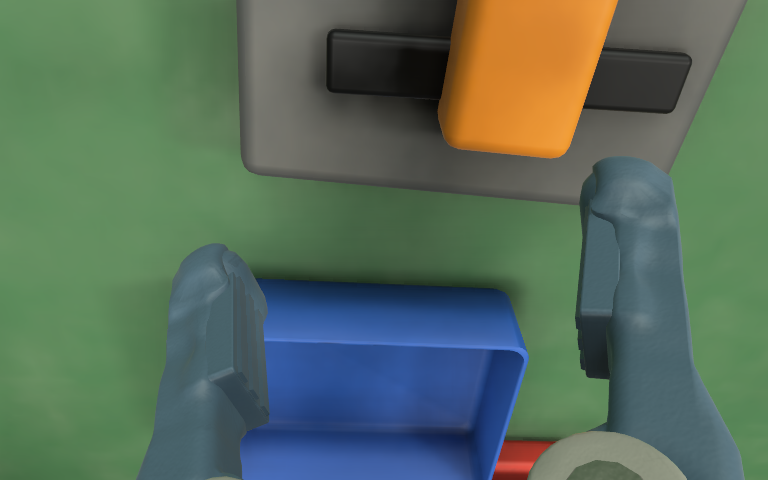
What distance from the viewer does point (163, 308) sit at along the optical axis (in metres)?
0.319

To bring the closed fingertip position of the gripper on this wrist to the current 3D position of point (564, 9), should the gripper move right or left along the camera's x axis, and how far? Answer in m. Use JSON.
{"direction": "right", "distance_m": 0.048}

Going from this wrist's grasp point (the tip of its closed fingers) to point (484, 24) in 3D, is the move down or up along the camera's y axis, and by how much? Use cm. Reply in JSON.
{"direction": "up", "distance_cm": 6.5}

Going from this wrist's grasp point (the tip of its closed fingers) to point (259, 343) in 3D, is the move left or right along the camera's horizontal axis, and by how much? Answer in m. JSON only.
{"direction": "left", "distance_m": 0.032}

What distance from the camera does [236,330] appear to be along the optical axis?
0.104m

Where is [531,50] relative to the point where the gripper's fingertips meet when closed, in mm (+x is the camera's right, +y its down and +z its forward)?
(40, -58, 45)

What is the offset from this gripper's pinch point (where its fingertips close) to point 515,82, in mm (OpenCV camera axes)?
(36, -50, 50)

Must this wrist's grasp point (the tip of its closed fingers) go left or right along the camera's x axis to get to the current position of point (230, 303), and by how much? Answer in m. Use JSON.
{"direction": "left", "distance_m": 0.036}

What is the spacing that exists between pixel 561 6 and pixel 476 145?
0.049 m

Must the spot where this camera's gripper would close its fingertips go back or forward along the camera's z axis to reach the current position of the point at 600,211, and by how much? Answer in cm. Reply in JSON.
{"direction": "back", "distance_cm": 2.5}

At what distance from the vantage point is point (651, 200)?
0.313 ft

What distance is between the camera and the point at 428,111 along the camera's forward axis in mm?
209

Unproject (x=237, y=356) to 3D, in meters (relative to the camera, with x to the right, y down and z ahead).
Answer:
(-0.026, 0.021, 0.099)

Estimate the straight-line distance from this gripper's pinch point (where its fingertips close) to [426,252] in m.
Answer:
0.179

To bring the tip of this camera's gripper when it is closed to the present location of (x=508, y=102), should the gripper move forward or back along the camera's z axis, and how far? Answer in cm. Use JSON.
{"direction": "forward", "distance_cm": 5.4}

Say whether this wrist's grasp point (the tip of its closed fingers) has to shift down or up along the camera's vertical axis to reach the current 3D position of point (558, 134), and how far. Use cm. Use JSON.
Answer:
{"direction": "up", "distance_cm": 3.6}

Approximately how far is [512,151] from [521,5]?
0.047m

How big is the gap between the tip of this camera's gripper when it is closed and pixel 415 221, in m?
0.167

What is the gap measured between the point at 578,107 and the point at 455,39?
0.046 metres

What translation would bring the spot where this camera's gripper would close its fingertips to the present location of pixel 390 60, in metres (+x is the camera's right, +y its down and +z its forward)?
(-0.003, -0.063, 0.067)
